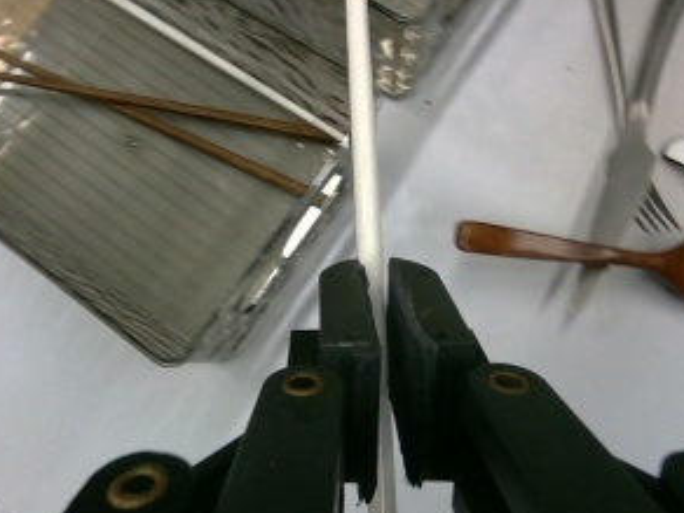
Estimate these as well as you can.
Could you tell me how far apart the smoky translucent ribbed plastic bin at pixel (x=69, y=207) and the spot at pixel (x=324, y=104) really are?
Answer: approximately 6.5 inches
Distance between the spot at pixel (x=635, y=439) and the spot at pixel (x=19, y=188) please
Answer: approximately 15.0 inches
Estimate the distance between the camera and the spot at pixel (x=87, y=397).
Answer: approximately 11.1 inches
